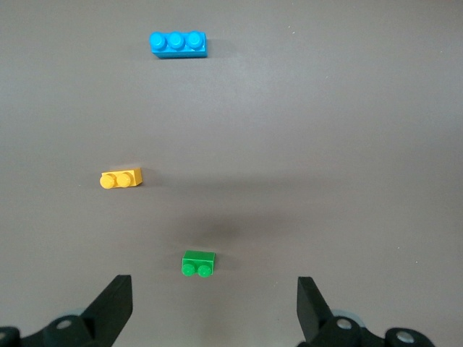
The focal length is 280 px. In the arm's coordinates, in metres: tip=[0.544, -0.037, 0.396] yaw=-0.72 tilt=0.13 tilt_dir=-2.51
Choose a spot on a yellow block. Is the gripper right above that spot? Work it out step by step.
Yellow block: pixel (123, 178)
Where the gripper would land: (234, 163)
Offset right in the image ≈ -0.204 m
Offset up in the image ≈ -0.016 m
Image right, in the arm's axes = (cos(yaw), sin(yaw)) = (cos(-0.72), sin(-0.72)) = (0.752, -0.659)
Image up, in the arm's axes = (-sin(yaw), cos(yaw)) = (0.659, 0.752)
Move = offset right × image right + offset up × image up = -0.204 × (0.752, -0.659) + (-0.016) × (0.659, 0.752) = (-0.164, 0.122) m
New position = tip + move = (0.544, -0.037) + (-0.164, 0.122) = (0.380, 0.085) m
Distance to move = √((-0.164)² + 0.122²) = 0.204 m
Lined up (within 0.02 m)? 0.204 ≥ 0.02, so no
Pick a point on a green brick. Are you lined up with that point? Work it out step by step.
Green brick: pixel (197, 262)
Where the gripper would land: (234, 163)
Offset right in the image ≈ -0.076 m
Offset up in the image ≈ -0.191 m
Image right, in the arm's axes = (cos(yaw), sin(yaw)) = (cos(-0.72), sin(-0.72)) = (0.752, -0.659)
Image up, in the arm's axes = (-sin(yaw), cos(yaw)) = (0.659, 0.752)
Move = offset right × image right + offset up × image up = -0.076 × (0.752, -0.659) + (-0.191) × (0.659, 0.752) = (-0.183, -0.094) m
New position = tip + move = (0.544, -0.037) + (-0.183, -0.094) = (0.361, -0.131) m
Distance to move = √((-0.183)² + (-0.094)²) = 0.206 m
Lined up (within 0.02 m)? 0.206 ≥ 0.02, so no
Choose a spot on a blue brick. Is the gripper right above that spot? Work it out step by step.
Blue brick: pixel (169, 45)
Where the gripper would land: (234, 163)
Offset right in the image ≈ -0.106 m
Offset up in the image ≈ 0.215 m
Image right, in the arm's axes = (cos(yaw), sin(yaw)) = (cos(-0.72), sin(-0.72)) = (0.752, -0.659)
Image up, in the arm's axes = (-sin(yaw), cos(yaw)) = (0.659, 0.752)
Move = offset right × image right + offset up × image up = -0.106 × (0.752, -0.659) + 0.215 × (0.659, 0.752) = (0.062, 0.232) m
New position = tip + move = (0.544, -0.037) + (0.062, 0.232) = (0.606, 0.195) m
Distance to move = √(0.062² + 0.232²) = 0.240 m
Lined up (within 0.02 m)? 0.240 ≥ 0.02, so no
